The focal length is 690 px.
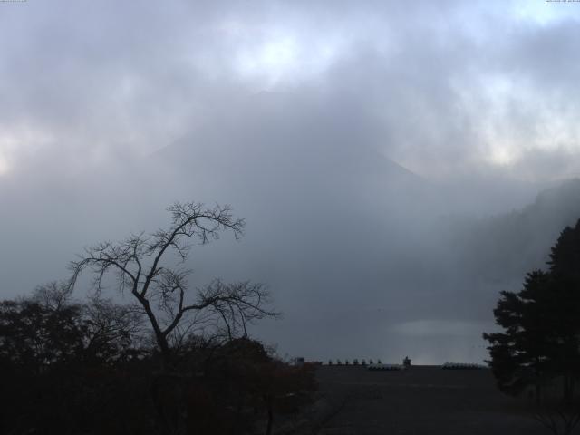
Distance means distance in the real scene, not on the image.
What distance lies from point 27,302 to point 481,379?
200ft

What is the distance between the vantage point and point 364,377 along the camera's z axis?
7156 centimetres

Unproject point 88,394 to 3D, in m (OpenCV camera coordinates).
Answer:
(-5.76, 5.06, 19.69)

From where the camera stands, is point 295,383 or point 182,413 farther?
point 295,383

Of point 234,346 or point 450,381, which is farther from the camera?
point 450,381

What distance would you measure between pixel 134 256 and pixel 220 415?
5606 millimetres

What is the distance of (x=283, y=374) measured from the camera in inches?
963

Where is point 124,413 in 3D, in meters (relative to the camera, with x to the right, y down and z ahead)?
(-4.72, 5.60, 19.66)

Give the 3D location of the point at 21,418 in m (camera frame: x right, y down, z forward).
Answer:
(-7.74, 5.78, 19.84)

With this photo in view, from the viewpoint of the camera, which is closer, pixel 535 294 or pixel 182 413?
pixel 182 413

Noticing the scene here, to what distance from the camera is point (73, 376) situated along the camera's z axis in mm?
20688

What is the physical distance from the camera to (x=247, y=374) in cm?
2089

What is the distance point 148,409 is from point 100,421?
1.43 metres

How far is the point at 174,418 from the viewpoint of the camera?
19.6 m

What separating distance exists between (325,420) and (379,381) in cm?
4579

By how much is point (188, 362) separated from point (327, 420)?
8066mm

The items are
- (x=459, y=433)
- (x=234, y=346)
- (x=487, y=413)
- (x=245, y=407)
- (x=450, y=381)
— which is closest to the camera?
(x=234, y=346)

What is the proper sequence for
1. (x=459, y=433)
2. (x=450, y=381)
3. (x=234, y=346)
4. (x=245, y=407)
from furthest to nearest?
1. (x=450, y=381)
2. (x=459, y=433)
3. (x=245, y=407)
4. (x=234, y=346)

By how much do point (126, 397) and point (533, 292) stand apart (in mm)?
44064

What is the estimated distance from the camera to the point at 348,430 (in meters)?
37.0

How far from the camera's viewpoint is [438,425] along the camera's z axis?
147 ft

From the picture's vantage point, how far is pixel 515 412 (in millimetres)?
53281

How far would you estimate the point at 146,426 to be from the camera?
2003 centimetres
